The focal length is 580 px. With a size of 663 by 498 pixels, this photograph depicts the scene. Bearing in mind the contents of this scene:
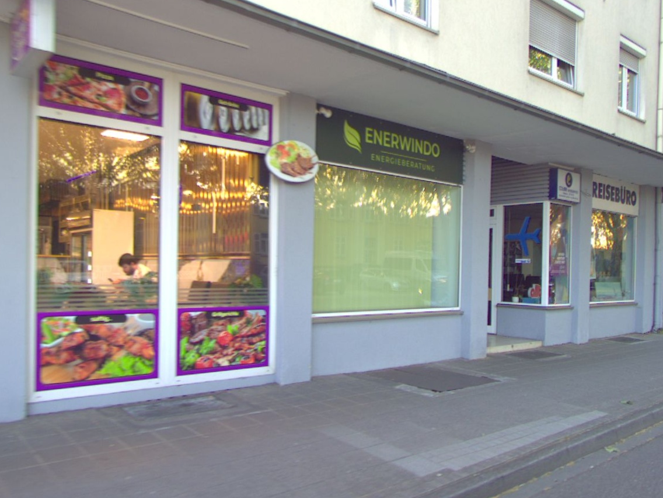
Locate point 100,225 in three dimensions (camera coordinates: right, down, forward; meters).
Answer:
(-3.70, -0.37, 9.03)

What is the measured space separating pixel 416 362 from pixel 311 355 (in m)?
2.04

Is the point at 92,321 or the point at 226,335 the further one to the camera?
the point at 226,335

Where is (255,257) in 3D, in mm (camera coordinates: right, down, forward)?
(-864, 90, 6541)

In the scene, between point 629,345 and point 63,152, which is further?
point 629,345

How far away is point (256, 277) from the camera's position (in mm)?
6485

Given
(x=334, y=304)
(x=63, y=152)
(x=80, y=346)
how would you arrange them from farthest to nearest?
1. (x=63, y=152)
2. (x=334, y=304)
3. (x=80, y=346)

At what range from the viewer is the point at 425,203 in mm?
9188

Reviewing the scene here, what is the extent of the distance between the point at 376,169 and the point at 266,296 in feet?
8.12

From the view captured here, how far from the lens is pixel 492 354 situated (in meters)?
8.98

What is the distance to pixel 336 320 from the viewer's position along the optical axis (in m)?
7.12

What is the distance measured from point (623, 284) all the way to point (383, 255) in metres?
7.20

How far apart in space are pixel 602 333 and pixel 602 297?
694 mm

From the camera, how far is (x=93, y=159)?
406 inches

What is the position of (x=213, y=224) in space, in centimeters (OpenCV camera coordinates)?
(-155, -31, 755)

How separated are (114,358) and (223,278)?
1.72 metres

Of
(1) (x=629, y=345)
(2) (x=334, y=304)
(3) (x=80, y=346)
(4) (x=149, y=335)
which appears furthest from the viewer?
(1) (x=629, y=345)

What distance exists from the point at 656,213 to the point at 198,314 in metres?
11.4

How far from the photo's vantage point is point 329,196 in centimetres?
782

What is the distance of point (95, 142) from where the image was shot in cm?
880

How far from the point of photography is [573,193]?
10719 mm

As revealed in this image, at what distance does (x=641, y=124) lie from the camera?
12801 mm

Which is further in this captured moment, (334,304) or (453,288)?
(453,288)
